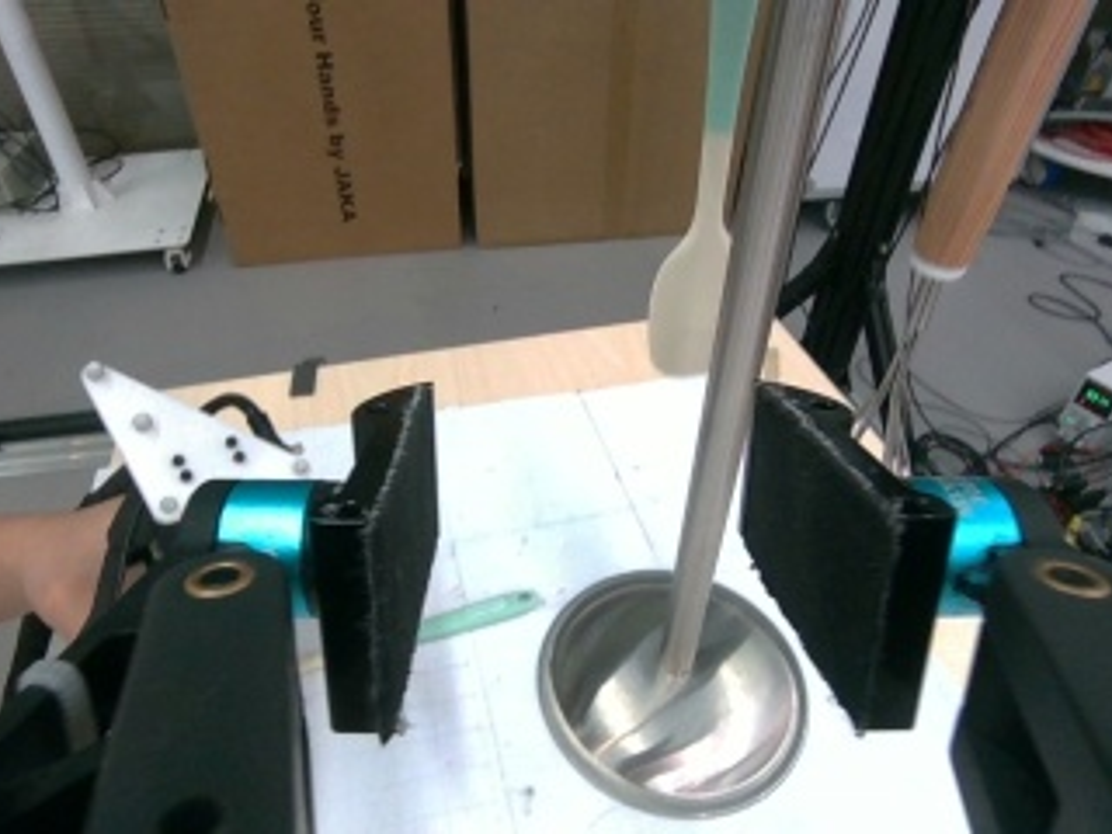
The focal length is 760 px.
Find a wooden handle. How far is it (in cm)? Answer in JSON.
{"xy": [960, 210], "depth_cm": 22.1}
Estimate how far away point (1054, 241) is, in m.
2.059
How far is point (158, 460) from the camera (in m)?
0.290
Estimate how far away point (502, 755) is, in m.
0.393
